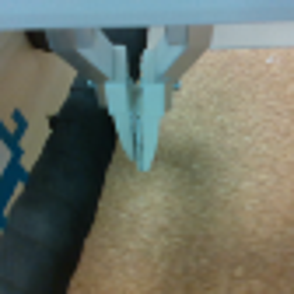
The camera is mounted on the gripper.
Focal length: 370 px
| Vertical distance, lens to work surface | 27.5 cm |
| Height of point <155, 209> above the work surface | 0.0 cm |
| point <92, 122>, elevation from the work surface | 4.9 cm |
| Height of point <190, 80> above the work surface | 0.0 cm |
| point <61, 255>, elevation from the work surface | 2.9 cm |
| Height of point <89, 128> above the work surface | 4.9 cm |
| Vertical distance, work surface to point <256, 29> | 1.8 cm |
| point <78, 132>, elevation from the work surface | 5.3 cm |
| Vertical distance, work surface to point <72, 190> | 4.0 cm |
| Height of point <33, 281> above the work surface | 4.1 cm |
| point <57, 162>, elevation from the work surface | 5.4 cm |
